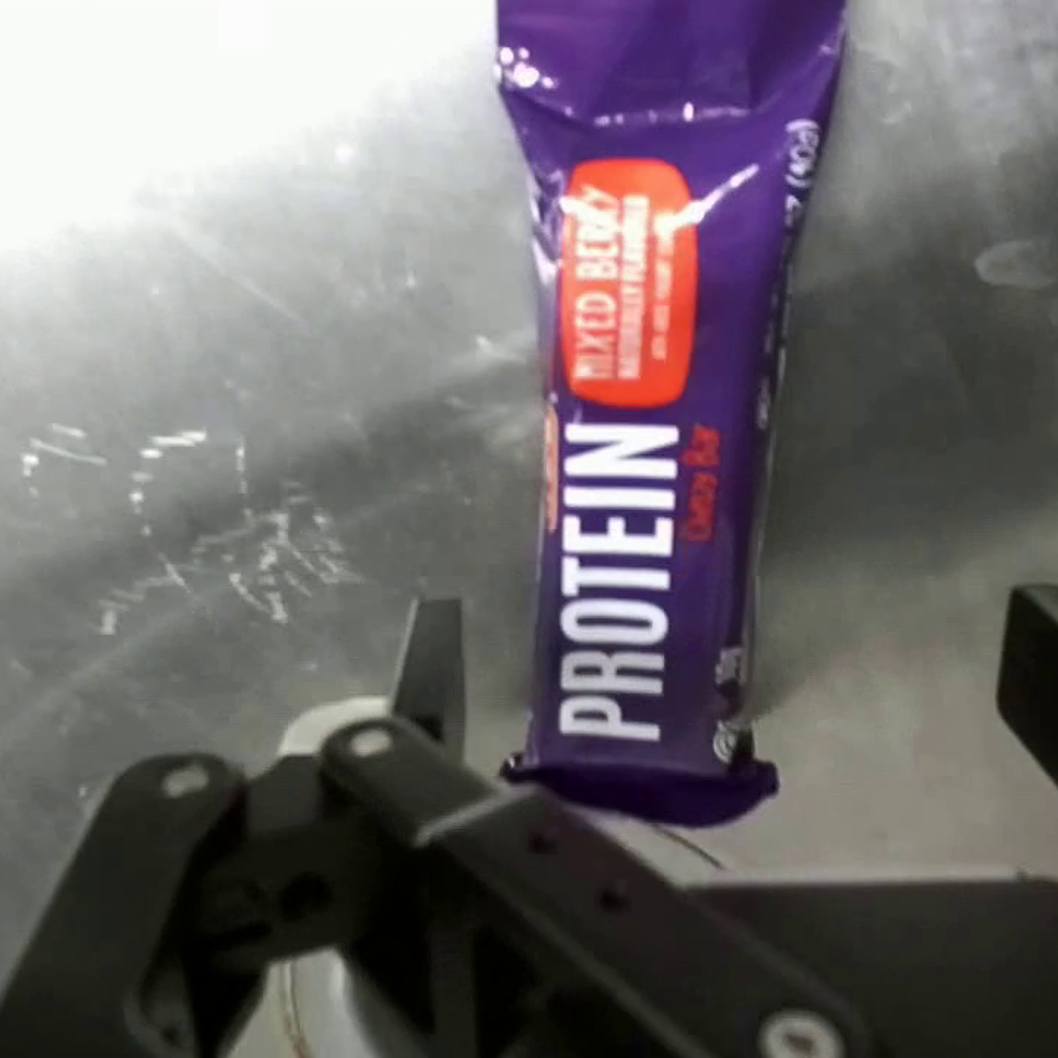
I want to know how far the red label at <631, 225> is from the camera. 15.5 centimeters.
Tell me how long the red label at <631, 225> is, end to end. 3.6 centimeters.
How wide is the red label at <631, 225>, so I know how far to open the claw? 2.0 centimeters.
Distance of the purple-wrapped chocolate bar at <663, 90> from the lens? 15.1 centimeters.
